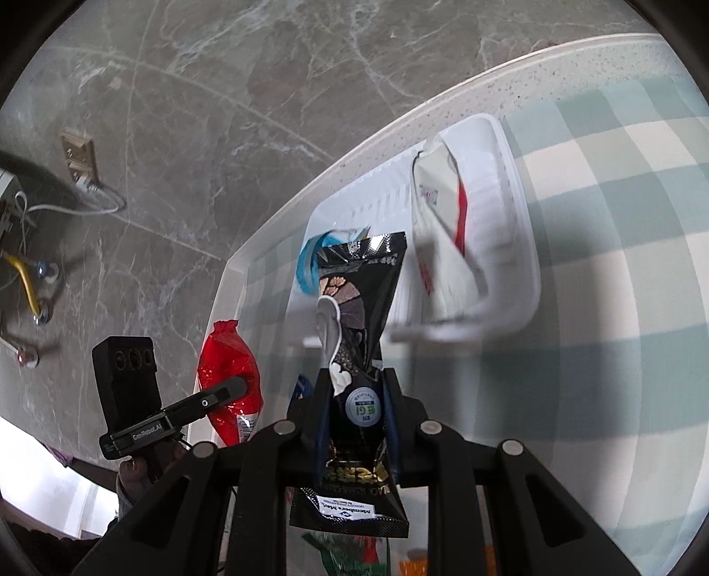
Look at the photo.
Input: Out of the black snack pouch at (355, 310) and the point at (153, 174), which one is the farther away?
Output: the point at (153, 174)
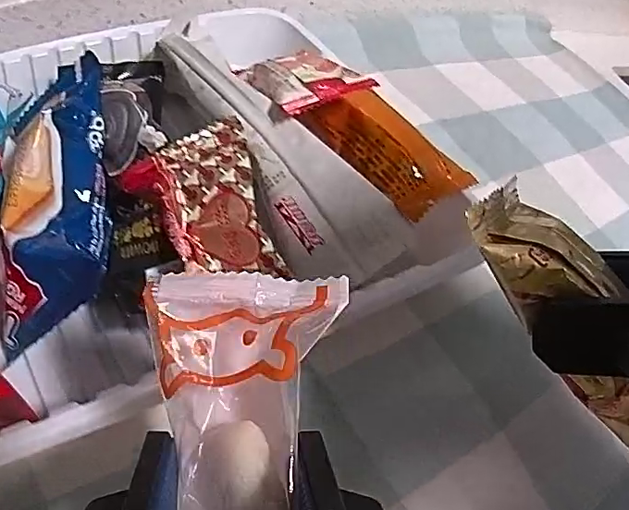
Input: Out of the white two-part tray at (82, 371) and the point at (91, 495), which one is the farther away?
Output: the white two-part tray at (82, 371)
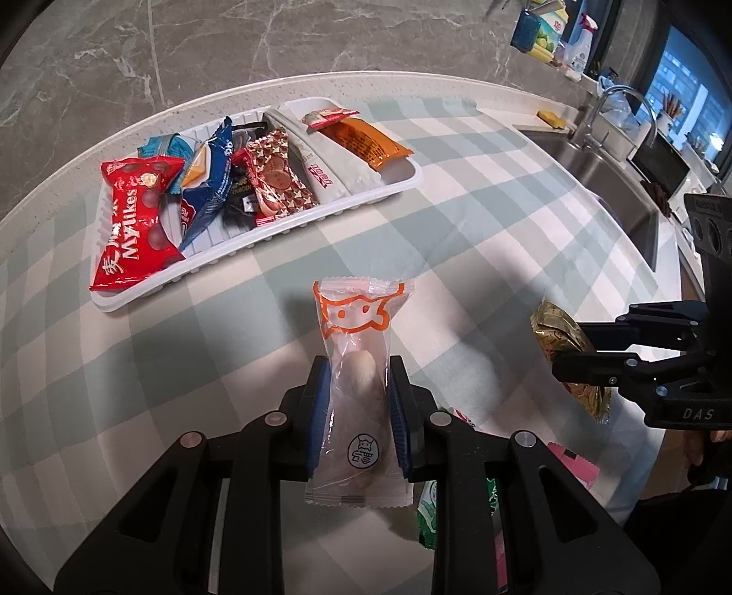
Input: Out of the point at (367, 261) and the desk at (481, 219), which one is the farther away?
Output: the desk at (481, 219)
